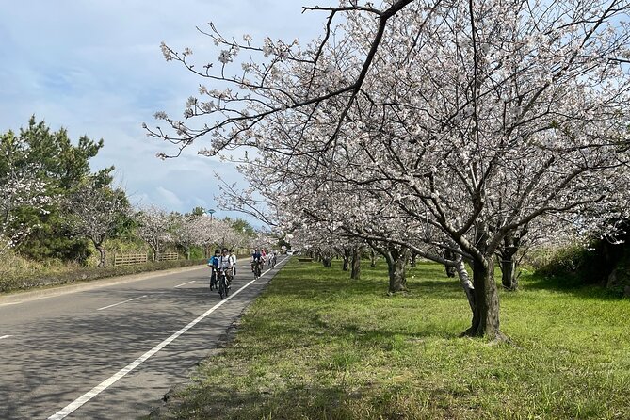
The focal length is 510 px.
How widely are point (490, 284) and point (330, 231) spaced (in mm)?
3156

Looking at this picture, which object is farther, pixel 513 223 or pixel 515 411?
pixel 513 223

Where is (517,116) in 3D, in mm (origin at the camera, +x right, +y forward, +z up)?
(3234, 8164, 1497)

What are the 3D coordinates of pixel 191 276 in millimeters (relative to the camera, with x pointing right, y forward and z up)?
(-8334, 34531, -4485)

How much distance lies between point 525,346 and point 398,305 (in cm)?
706

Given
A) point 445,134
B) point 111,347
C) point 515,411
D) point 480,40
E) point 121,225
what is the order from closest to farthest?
point 515,411 < point 480,40 < point 445,134 < point 111,347 < point 121,225

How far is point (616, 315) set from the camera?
1315 centimetres

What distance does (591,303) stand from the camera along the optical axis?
15.9 meters

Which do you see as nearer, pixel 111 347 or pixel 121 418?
pixel 121 418

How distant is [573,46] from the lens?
7438 millimetres

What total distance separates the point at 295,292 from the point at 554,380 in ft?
50.4

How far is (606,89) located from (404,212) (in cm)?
398

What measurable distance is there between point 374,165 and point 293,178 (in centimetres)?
202

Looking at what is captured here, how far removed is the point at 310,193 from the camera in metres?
9.55

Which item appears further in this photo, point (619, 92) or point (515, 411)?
point (619, 92)

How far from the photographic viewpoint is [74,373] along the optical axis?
738 cm

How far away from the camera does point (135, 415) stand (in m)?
5.52

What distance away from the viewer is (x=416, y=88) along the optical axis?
26.6 ft

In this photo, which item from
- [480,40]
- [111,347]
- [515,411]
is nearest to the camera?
[515,411]

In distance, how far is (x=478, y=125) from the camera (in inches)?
299

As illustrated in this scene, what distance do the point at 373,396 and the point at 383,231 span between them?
6.28 m

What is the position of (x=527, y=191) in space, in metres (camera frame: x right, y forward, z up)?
(3.56, 8.55, 0.31)

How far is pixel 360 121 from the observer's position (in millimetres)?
7605
